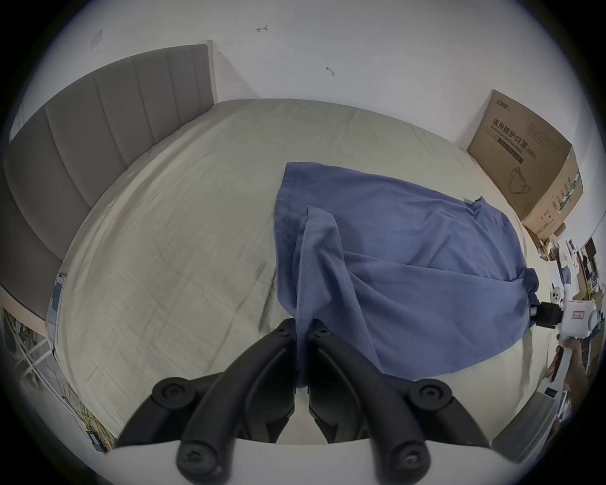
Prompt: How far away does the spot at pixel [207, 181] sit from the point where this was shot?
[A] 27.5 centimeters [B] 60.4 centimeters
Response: A

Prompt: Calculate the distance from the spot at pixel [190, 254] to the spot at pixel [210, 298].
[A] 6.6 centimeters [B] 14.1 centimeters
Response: A

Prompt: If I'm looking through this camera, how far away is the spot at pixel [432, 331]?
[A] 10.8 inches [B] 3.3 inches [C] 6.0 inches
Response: C

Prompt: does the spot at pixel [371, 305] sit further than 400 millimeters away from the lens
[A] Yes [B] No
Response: B

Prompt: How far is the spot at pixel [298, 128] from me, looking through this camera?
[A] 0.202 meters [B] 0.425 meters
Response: B

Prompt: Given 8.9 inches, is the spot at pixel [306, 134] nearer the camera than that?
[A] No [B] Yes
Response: A

